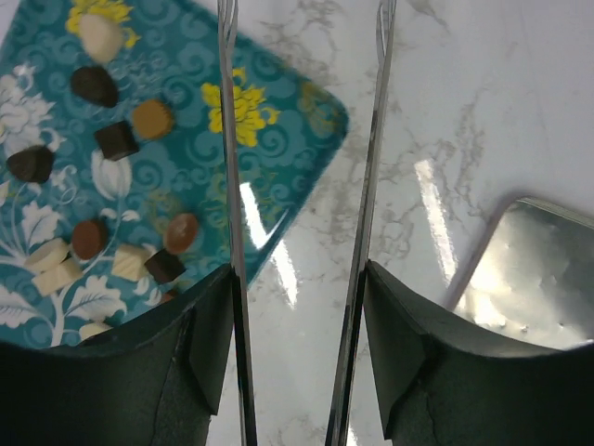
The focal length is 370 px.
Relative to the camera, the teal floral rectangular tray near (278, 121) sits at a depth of 11.7 inches.
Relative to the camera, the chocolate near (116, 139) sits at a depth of 11.5 inches.
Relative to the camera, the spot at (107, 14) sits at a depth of 11.2 inches.
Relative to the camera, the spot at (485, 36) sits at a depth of 11.1 inches.
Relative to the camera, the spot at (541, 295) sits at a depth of 12.7 inches.
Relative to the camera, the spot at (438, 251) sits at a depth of 12.5 inches.
